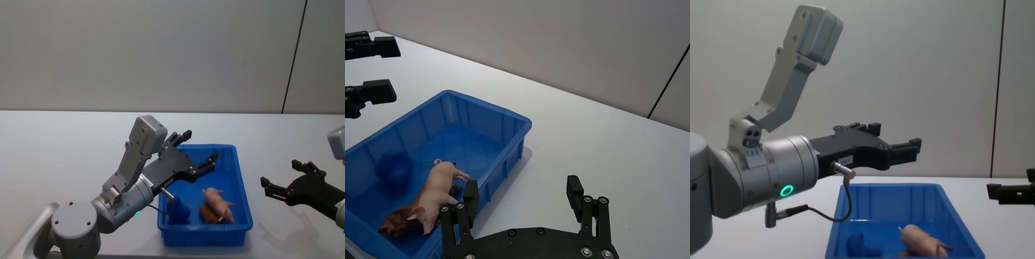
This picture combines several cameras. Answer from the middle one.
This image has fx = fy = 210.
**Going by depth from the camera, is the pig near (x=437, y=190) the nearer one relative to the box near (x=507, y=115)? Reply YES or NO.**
YES

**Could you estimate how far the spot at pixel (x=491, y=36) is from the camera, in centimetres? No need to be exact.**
58 cm

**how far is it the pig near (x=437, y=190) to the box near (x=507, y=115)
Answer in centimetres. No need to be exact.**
16 cm

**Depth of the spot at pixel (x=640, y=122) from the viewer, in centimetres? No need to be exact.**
47 cm

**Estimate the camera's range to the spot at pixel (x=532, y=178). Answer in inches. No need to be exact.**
13 in

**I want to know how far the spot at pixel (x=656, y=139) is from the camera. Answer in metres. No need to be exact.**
0.42 m

